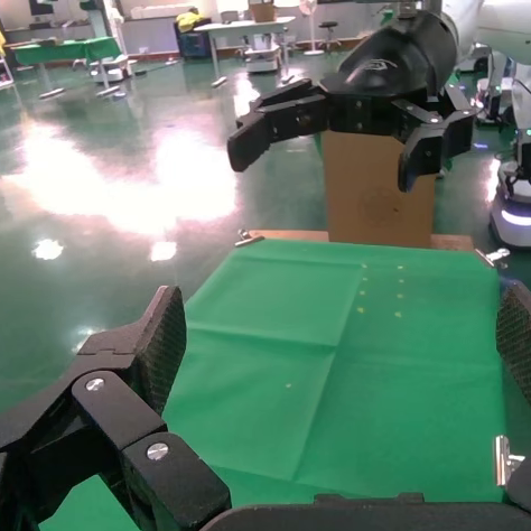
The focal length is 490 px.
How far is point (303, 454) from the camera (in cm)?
66.5
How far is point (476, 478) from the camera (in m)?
0.628
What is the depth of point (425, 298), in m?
0.975
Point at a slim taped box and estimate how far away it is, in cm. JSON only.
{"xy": [379, 215], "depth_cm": 198.2}
